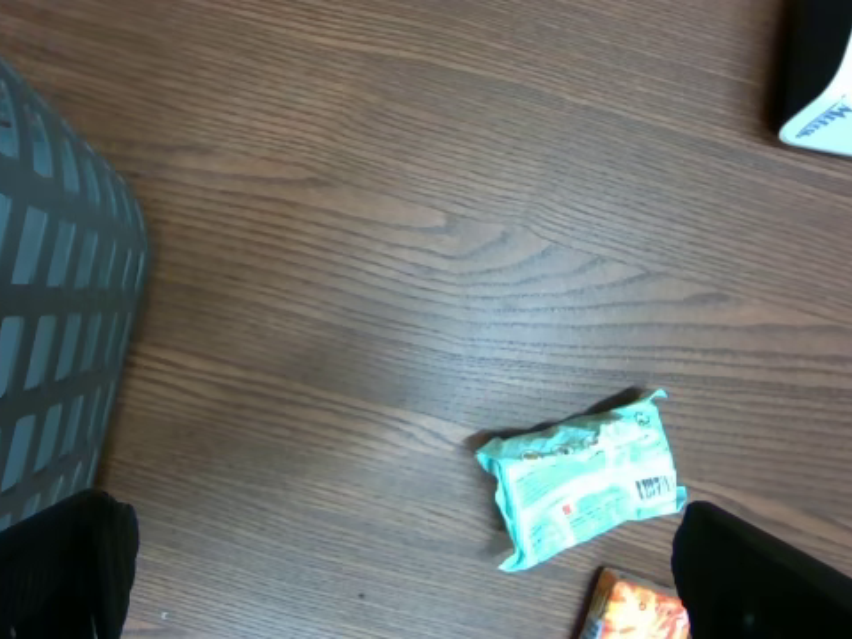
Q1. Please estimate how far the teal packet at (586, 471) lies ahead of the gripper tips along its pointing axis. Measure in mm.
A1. 191 millimetres

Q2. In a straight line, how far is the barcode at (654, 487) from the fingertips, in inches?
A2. 11.7 inches

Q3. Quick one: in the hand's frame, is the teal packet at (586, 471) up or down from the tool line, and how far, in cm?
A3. Down: 15.3 centimetres

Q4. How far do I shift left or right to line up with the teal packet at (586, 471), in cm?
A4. Right: 10.7 centimetres

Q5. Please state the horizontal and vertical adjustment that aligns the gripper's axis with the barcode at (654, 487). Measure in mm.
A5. Right: 151 millimetres, down: 168 millimetres

